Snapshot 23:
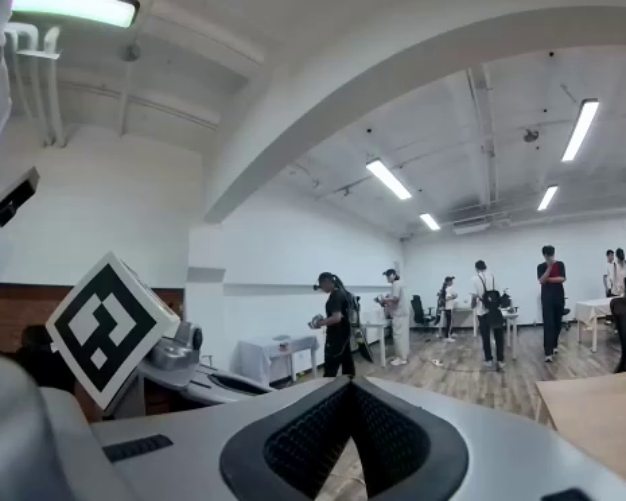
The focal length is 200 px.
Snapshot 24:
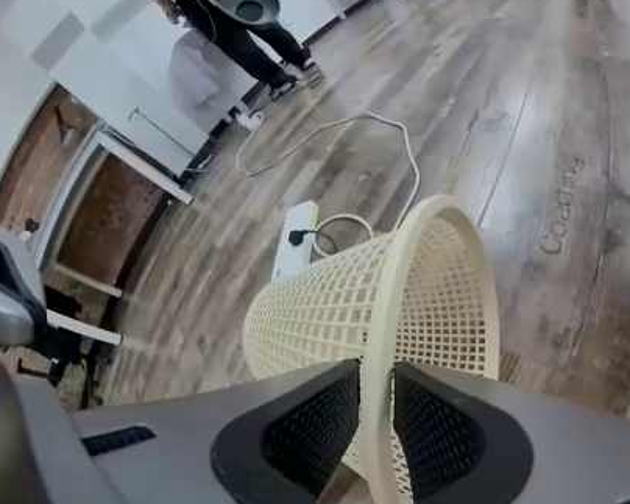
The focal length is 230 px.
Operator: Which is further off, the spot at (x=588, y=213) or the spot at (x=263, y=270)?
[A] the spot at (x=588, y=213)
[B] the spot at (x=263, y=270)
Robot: B
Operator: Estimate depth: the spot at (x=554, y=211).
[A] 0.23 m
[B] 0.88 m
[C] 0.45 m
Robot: A
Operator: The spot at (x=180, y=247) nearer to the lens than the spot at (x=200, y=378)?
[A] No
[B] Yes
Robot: A
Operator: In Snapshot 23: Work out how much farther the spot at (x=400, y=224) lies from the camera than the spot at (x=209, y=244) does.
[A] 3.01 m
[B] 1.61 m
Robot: A
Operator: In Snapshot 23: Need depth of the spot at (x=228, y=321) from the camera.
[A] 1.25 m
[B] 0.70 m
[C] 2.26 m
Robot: C
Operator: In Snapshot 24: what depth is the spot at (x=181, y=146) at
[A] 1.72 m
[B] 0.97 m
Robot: A
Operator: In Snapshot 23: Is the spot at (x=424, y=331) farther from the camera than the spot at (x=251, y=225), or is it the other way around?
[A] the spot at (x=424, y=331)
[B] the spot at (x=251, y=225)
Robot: A
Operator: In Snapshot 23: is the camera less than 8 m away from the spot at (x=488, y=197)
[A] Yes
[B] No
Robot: A
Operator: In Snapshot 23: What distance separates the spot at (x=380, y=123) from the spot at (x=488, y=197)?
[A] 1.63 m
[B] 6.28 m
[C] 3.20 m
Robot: C
